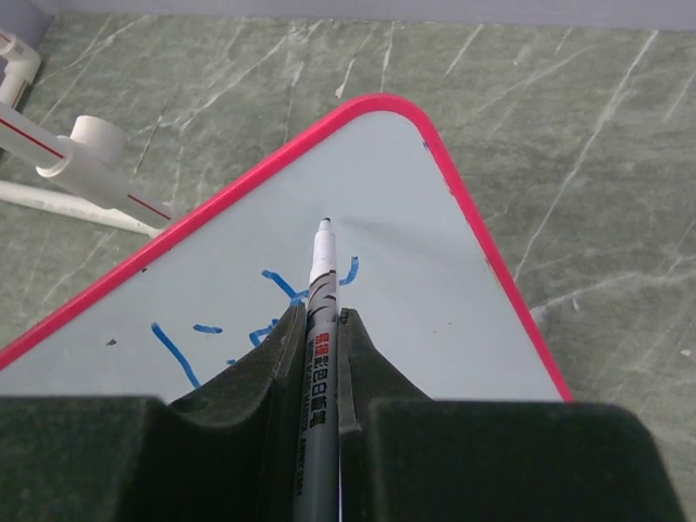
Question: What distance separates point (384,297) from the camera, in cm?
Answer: ~22.3 centimeters

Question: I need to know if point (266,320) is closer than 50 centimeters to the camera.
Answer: Yep

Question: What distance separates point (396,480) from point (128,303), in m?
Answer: ~0.189 meters

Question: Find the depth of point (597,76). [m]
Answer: ~0.412 meters

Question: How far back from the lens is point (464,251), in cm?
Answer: ~22.0 centimeters

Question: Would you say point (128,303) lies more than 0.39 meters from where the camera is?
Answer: Nope

